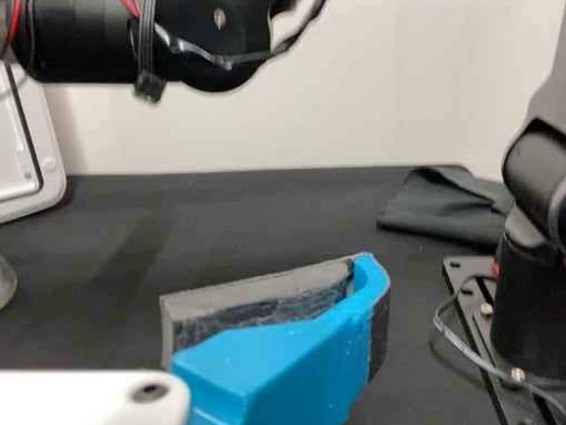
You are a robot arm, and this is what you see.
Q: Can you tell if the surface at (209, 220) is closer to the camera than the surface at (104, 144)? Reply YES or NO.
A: YES
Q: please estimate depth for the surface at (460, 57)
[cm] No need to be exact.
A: The estimated depth of the surface at (460, 57) from the camera is 65 cm.
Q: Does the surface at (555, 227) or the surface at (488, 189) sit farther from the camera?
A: Between the surface at (555, 227) and the surface at (488, 189), the one lying at greater depth is the surface at (488, 189).
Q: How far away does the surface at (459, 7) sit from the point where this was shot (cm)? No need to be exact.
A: The distance from the camera to the surface at (459, 7) is 63 cm.
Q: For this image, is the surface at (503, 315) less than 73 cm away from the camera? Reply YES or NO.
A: YES
